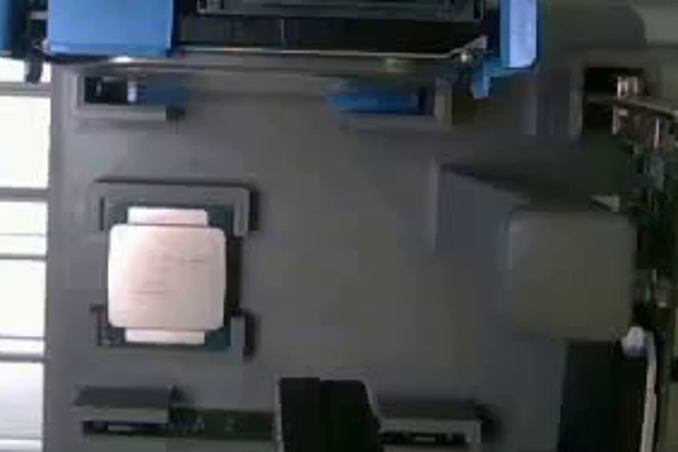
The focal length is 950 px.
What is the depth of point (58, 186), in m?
0.352
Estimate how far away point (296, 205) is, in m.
0.349
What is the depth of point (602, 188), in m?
0.347
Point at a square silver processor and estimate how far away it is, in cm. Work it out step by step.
Position in the image: (164, 268)
Endpoints: (167, 224), (167, 342)
Apparent size = 342 - 224 = 118 px
Real size ≈ 4.3 cm
Distance = focal length × real size / apparent size = 950 × 4.3 / 118 = 34.6 cm
